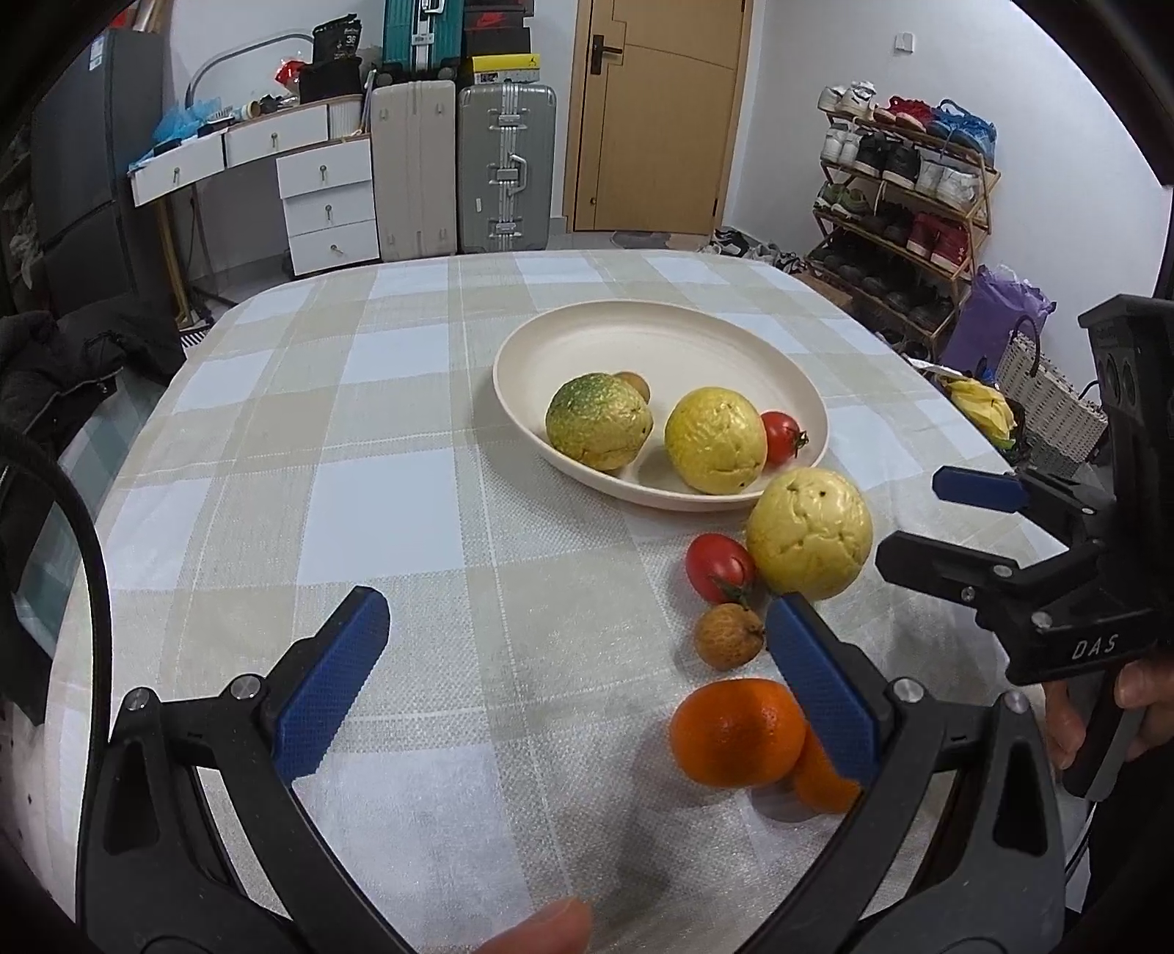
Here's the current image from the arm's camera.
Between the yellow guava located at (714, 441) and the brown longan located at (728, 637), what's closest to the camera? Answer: the brown longan
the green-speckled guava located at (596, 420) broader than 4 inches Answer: no
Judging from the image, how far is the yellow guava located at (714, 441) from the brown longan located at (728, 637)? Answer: 3.3 inches
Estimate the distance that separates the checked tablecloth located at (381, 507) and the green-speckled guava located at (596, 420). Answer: 4.3 inches
